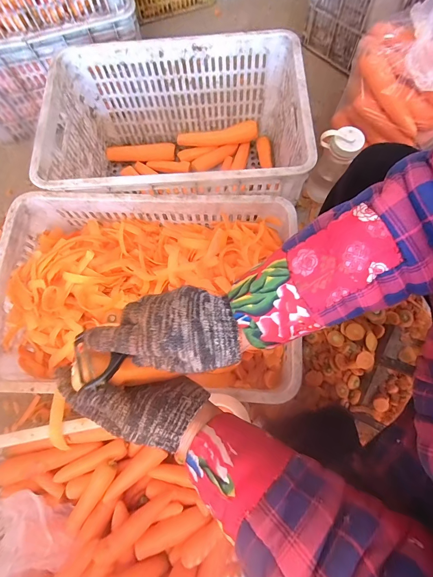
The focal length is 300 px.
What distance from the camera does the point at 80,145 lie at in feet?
2.304

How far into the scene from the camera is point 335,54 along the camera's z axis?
93.5cm

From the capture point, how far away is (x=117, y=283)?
0.569 meters

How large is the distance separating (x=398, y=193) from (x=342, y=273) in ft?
0.234

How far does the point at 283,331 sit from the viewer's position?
0.267m

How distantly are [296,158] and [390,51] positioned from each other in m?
0.300

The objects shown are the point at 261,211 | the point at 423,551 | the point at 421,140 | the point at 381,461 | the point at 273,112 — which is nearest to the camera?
the point at 423,551

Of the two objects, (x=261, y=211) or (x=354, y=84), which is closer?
(x=261, y=211)

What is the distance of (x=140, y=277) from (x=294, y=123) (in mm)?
444

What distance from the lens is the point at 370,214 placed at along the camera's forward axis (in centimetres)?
23.6

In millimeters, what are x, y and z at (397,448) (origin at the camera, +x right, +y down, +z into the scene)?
(179, 158, 291)

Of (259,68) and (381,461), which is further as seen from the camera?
(259,68)

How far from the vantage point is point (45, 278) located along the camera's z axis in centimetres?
53.9

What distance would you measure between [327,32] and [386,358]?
38.18 inches

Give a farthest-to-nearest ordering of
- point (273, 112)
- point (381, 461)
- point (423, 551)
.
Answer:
1. point (273, 112)
2. point (381, 461)
3. point (423, 551)

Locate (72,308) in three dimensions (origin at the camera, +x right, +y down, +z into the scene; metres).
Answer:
(-0.257, 0.035, 0.526)

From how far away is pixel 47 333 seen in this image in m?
0.536

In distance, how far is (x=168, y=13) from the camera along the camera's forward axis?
3.382 feet

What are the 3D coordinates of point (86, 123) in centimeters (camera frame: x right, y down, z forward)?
(-32.1, -40.5, 72.6)

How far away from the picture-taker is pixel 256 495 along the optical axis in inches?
9.14

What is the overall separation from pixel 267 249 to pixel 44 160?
457 millimetres

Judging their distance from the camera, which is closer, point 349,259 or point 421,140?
point 349,259

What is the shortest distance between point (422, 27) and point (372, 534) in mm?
829
